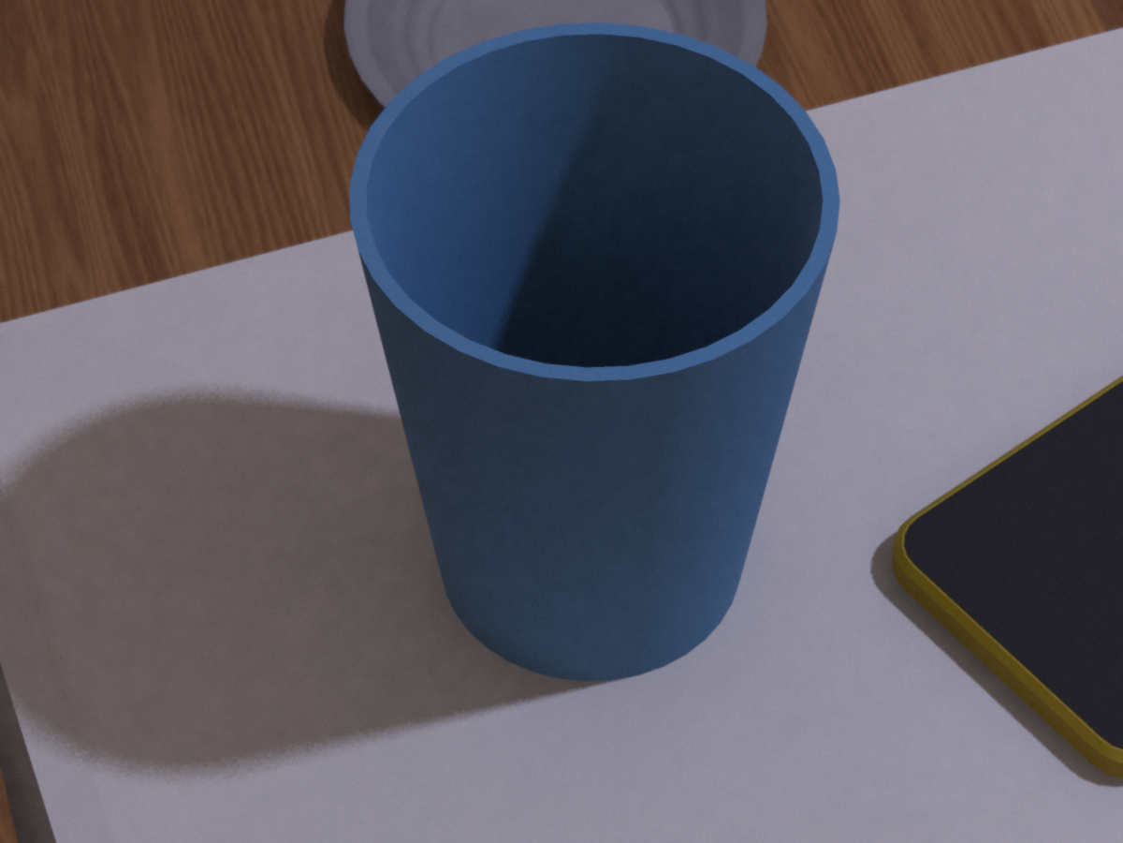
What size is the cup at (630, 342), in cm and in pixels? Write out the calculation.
True size ≈ 12.5 cm
Edge pixels: (549, 25), (706, 638)
Apparent size = √((706 − 549)² + (638 − 25)²) = 633 px
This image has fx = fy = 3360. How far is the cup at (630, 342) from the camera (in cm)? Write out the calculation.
Depth = focal length × true size ÷ apparent size = 3360 × 12.5 ÷ 633 = 66.4 cm
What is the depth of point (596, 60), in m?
0.620
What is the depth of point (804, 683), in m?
0.653
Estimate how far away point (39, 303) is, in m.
1.363
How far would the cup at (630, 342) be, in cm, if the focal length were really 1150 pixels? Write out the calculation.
Depth = focal length × true size ÷ apparent size = 1150 × 12.5 ÷ 633 = 22.7 cm
